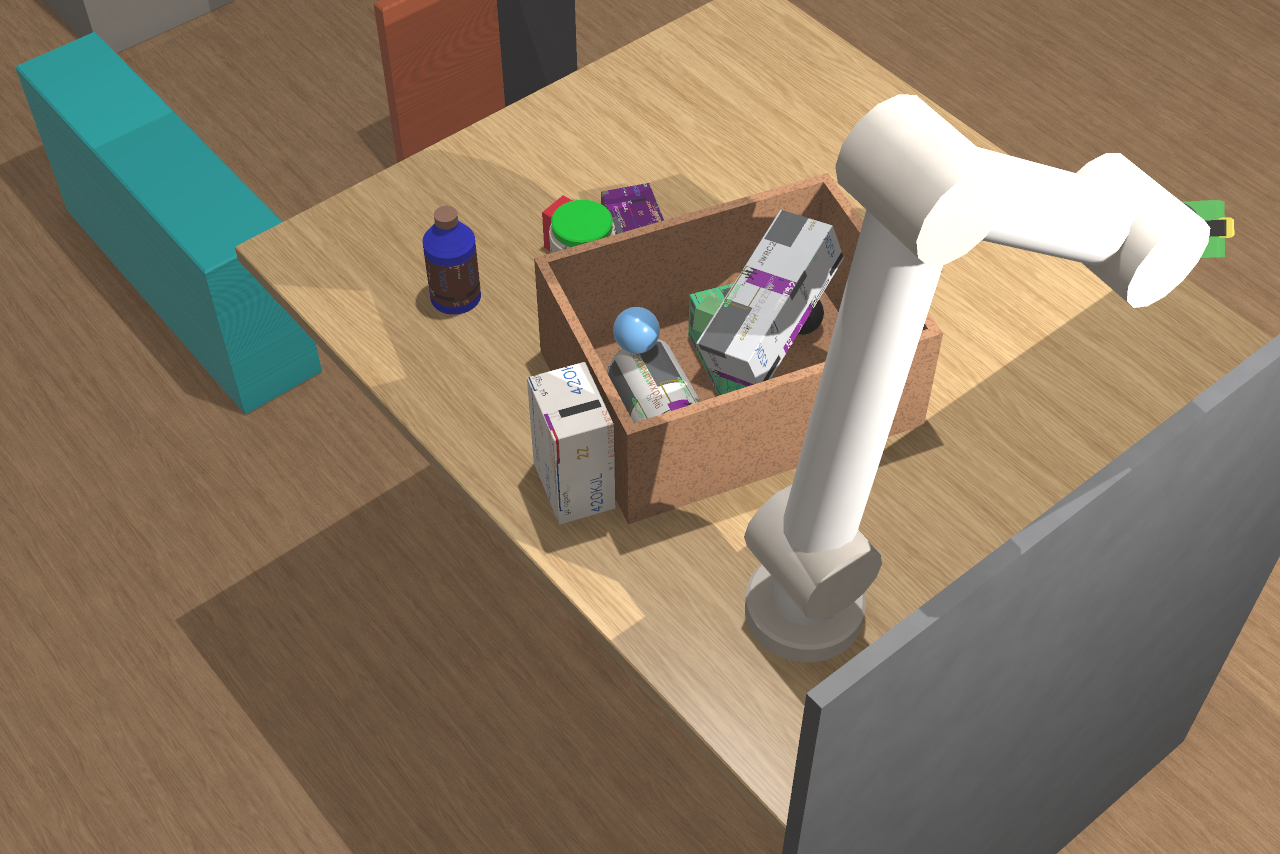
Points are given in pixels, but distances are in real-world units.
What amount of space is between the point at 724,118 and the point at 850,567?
92.5 centimetres

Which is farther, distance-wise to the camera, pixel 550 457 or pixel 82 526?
pixel 82 526

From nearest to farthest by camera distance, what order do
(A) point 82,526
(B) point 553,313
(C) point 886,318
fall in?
(C) point 886,318 → (B) point 553,313 → (A) point 82,526

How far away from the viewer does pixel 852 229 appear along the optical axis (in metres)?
2.075

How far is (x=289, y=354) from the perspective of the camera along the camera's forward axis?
324.3 cm

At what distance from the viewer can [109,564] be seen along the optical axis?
3.047 meters

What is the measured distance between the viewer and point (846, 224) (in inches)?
82.20

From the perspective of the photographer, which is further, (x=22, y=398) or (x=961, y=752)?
(x=22, y=398)

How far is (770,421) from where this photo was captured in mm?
1944

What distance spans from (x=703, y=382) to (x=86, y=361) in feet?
5.657

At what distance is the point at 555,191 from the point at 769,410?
1.946ft

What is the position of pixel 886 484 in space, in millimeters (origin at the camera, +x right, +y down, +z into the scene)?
(300, 70, 2023)

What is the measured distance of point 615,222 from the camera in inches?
89.41

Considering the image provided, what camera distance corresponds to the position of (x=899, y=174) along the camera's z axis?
1398 millimetres

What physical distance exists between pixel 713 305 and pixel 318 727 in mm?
1207

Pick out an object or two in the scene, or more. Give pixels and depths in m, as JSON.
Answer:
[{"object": "ball", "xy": [636, 330], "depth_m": 1.995}, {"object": "bottle", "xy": [451, 263], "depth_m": 2.128}]

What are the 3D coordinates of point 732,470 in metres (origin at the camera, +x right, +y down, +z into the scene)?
(0.110, 0.052, 1.988)

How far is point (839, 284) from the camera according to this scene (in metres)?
2.168
